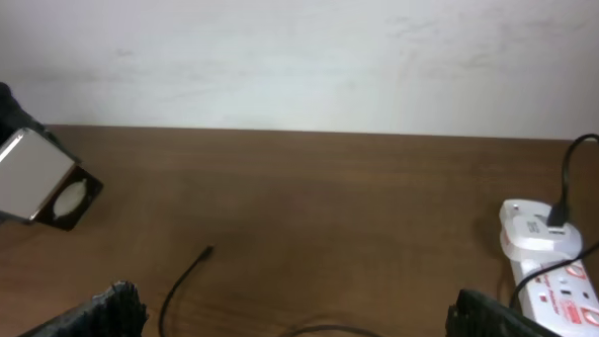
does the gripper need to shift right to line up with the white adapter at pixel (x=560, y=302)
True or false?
True

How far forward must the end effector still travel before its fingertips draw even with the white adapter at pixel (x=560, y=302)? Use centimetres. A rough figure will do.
Approximately 18 centimetres

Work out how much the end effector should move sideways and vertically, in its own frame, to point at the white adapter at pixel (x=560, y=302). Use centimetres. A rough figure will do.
Right: 26 centimetres and down: 17 centimetres

